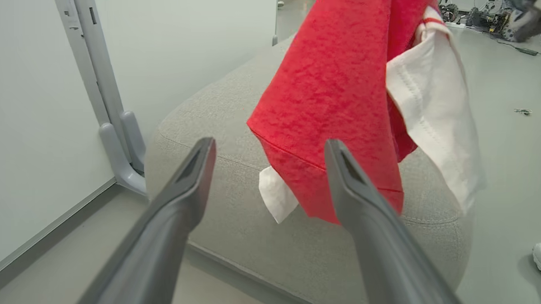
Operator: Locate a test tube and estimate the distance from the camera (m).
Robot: No test tube in view, so I can't say.
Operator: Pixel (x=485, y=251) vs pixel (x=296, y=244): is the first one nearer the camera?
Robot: no
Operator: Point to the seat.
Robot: (x=217, y=124)
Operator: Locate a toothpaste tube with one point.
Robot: I can't see the toothpaste tube here.
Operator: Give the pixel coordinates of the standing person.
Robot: The camera can't see the standing person from here.
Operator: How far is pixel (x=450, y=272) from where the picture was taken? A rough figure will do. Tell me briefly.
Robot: Roughly 0.36 m.
